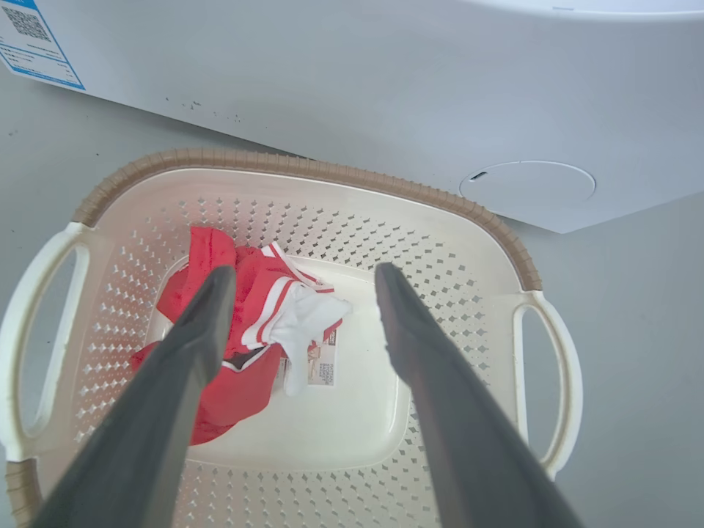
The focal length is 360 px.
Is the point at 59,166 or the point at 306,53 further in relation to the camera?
the point at 59,166

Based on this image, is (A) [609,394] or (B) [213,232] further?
(A) [609,394]

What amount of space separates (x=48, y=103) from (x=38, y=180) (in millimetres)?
91

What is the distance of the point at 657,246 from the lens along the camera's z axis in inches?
21.37

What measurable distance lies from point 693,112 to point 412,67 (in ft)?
0.585

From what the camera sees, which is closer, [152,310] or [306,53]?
[306,53]

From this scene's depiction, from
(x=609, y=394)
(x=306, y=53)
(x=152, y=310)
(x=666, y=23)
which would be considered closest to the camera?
(x=666, y=23)

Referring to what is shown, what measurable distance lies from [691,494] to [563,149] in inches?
19.02

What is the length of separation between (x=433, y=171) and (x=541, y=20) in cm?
16.4

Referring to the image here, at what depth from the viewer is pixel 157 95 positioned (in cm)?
30.9

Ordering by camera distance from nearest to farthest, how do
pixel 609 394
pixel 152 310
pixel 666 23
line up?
pixel 666 23 → pixel 152 310 → pixel 609 394

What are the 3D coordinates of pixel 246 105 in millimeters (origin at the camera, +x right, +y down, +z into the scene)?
(-93, -139, 303)

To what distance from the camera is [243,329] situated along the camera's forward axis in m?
0.249

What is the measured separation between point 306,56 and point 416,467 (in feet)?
1.143

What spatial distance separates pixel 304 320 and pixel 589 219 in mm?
315

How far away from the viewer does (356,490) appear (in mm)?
314

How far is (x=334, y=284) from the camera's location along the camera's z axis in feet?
1.232

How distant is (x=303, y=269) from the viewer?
1.194 ft

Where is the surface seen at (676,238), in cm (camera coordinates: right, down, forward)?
(47.3, -3.7, 55.8)

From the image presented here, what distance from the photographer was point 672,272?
1.768 feet

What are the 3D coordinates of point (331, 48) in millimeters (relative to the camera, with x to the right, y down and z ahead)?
(-13, -144, 234)

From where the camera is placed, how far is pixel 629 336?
1.613 ft

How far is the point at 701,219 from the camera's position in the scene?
1.920 ft
